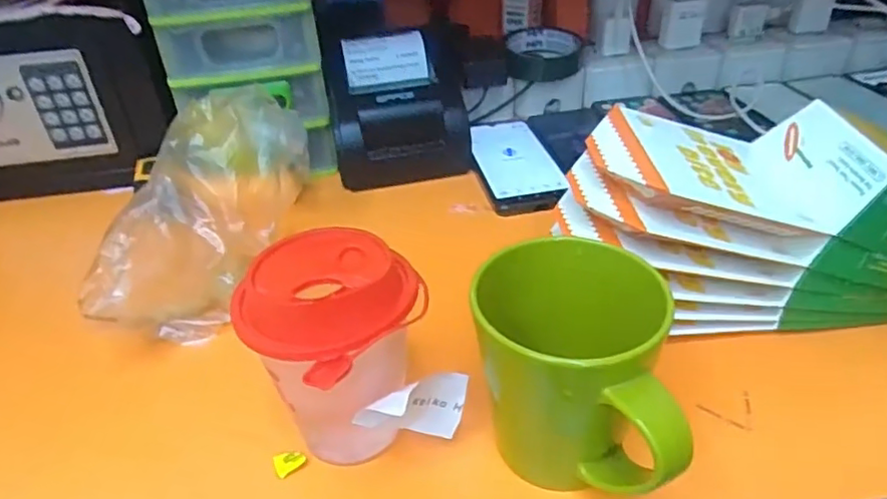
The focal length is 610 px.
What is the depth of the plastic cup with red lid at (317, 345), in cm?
30.5
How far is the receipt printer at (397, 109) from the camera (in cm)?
60.1
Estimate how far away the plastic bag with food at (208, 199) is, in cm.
43.2
